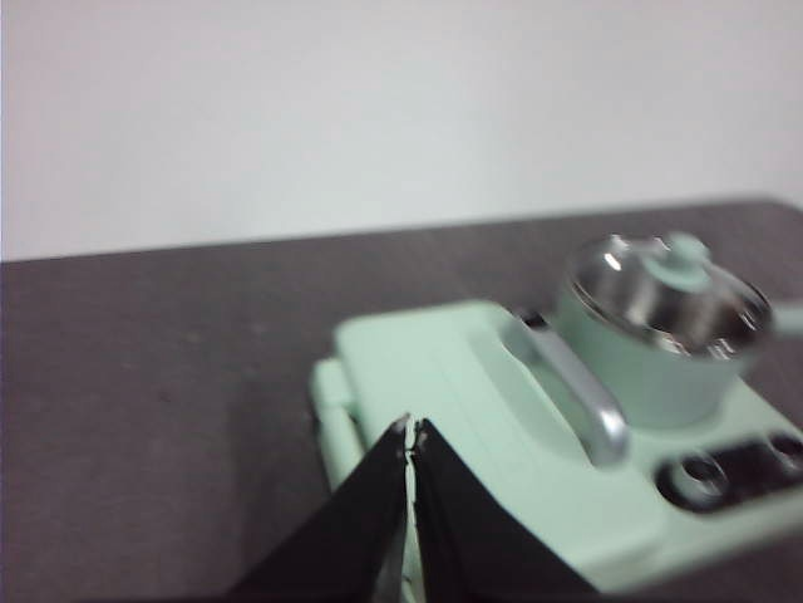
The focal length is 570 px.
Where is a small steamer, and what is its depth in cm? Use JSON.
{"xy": [665, 346], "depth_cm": 40.5}
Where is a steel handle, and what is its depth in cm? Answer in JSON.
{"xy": [571, 383], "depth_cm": 39.4}
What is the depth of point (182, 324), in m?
0.601
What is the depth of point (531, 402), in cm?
42.3
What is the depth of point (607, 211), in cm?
92.8
